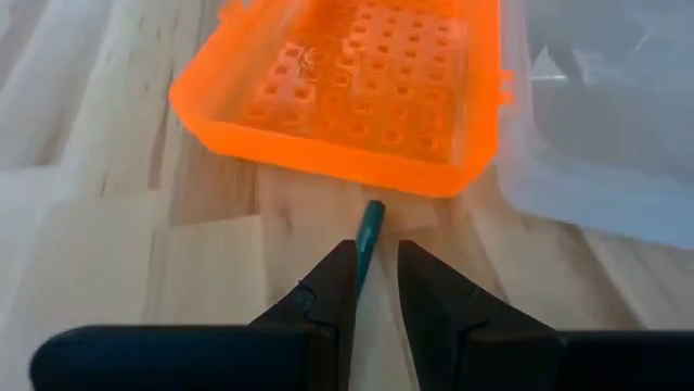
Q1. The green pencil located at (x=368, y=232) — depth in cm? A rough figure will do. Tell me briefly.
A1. 13 centimetres, roughly.

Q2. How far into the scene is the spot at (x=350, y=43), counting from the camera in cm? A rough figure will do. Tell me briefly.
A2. Roughly 19 centimetres.

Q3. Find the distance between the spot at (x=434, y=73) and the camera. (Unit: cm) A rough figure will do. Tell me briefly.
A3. It's roughly 18 centimetres from the lens.

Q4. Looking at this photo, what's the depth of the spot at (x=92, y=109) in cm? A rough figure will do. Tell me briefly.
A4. Roughly 17 centimetres.

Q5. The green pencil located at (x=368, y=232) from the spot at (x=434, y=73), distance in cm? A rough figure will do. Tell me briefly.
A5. ~10 centimetres

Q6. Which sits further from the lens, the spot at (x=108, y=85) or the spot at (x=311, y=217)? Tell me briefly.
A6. Farther: the spot at (x=108, y=85)

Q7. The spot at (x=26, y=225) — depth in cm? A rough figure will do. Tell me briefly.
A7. Maybe 14 centimetres.

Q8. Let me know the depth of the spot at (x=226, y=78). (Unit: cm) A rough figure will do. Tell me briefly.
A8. Estimated at 16 centimetres.

